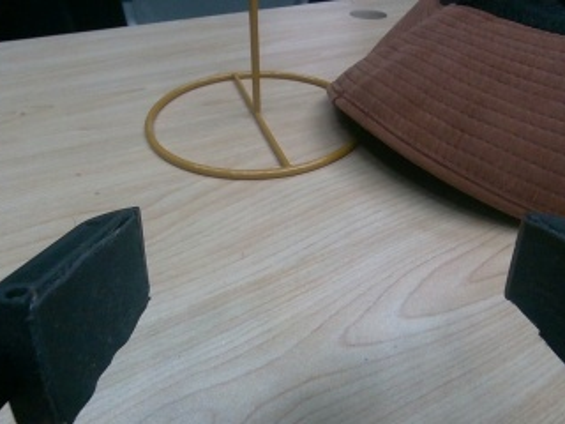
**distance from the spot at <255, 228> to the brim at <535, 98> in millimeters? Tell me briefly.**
About 161 millimeters, straight-line.

